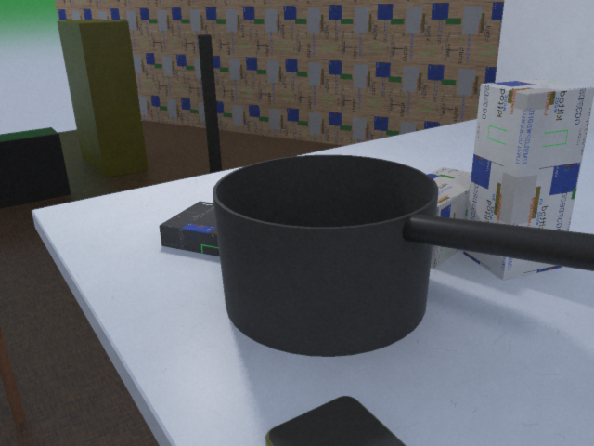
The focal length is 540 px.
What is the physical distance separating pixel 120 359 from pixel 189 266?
0.541ft

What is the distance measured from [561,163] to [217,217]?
1.085ft

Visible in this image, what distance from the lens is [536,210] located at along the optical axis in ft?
1.75

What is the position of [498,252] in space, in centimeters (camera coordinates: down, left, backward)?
(1.9, -13.3, -35.7)

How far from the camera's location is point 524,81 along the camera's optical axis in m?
0.55

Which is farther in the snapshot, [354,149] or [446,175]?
[354,149]

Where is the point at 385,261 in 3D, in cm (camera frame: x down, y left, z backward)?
(3.0, -6.8, -41.8)

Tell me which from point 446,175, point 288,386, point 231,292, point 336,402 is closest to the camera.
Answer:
point 336,402

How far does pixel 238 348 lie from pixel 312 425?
0.12m

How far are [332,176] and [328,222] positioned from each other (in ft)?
0.18

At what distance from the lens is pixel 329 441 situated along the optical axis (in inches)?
13.68

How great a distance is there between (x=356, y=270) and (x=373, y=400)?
0.312ft

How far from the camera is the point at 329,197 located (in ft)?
1.95

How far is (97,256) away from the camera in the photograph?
0.63m

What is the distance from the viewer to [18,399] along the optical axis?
138.6cm

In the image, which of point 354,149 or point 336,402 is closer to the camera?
point 336,402

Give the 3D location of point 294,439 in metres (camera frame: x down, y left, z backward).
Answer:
(0.139, 0.002, -0.350)

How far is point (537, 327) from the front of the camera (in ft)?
1.55

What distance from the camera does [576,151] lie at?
522mm

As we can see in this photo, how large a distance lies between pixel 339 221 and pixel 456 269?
0.14 meters

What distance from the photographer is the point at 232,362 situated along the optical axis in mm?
439

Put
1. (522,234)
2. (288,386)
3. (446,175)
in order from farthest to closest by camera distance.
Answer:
(446,175) > (288,386) > (522,234)
